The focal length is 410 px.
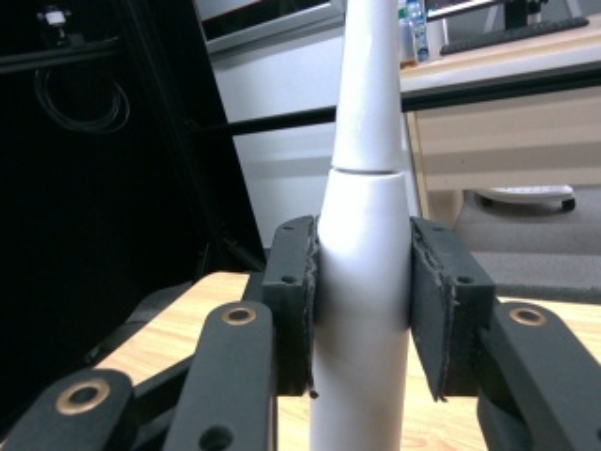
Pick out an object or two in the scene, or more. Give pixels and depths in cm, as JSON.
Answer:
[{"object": "electric toothbrush", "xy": [363, 282], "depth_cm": 9.0}]

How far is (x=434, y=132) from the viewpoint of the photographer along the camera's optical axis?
1290mm

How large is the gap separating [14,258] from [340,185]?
1.26 m

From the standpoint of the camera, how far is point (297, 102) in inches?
58.68

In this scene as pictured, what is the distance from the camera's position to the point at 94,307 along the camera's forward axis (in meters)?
1.28

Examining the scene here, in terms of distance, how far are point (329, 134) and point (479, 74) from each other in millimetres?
517

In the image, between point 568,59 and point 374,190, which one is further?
point 568,59

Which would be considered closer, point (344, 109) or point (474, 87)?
point (344, 109)

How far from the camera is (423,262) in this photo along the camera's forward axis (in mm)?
87

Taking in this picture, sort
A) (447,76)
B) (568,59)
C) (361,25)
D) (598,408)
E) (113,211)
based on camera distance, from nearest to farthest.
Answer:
(598,408)
(361,25)
(568,59)
(447,76)
(113,211)

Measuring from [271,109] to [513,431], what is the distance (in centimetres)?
157.0

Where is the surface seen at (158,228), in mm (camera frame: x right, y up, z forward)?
(-496, -10, 1472)

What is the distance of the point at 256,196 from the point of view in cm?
169.8

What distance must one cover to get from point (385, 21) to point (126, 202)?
1.41 metres

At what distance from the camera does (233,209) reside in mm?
1488

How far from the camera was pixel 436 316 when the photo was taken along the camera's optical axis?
0.08 metres

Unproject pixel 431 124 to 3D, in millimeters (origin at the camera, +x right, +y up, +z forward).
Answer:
(421, 323, 1286)

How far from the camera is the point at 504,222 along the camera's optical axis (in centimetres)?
165.0
